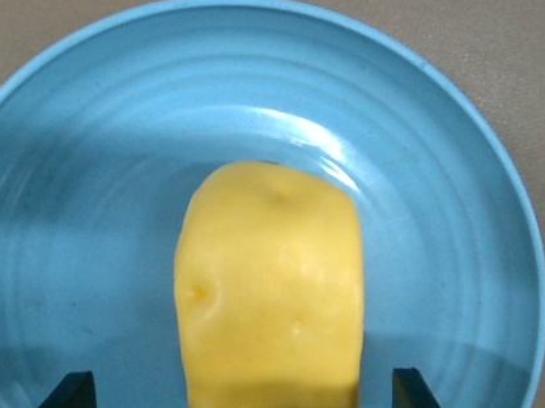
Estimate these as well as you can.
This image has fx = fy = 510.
the move, not forward, that aims the claw at the plate at (28,242) (centimetres)? -> 7.1cm to the left; 4.7cm up
is there a potato here -> Yep
Do you have the can in sight? -> Nope
